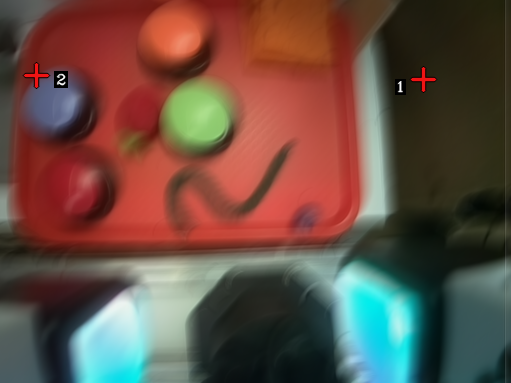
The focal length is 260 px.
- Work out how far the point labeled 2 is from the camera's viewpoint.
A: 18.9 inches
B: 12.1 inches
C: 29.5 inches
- B: 12.1 inches
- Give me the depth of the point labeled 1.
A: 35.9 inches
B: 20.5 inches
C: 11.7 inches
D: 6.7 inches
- C: 11.7 inches
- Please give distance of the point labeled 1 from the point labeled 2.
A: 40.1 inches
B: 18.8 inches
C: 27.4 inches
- B: 18.8 inches
